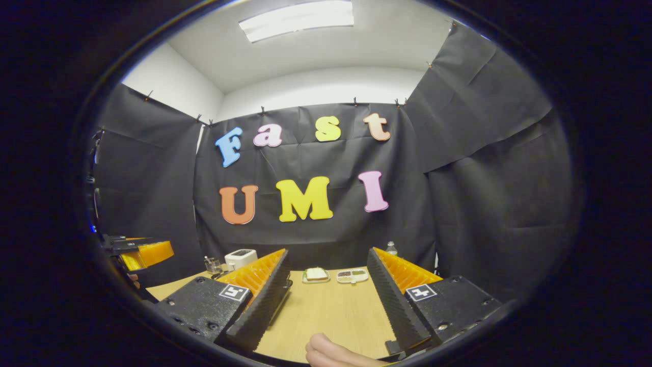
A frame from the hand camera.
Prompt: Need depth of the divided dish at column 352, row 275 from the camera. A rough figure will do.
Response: The divided dish at column 352, row 275 sits about 751 mm away.

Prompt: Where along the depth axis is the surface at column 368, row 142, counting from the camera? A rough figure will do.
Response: 1197 mm, roughly.

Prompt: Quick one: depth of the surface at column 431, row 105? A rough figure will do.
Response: Roughly 847 mm.

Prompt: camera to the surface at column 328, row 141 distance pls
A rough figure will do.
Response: 1202 mm.

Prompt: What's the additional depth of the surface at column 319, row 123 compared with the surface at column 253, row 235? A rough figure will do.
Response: Around 195 mm, I think.

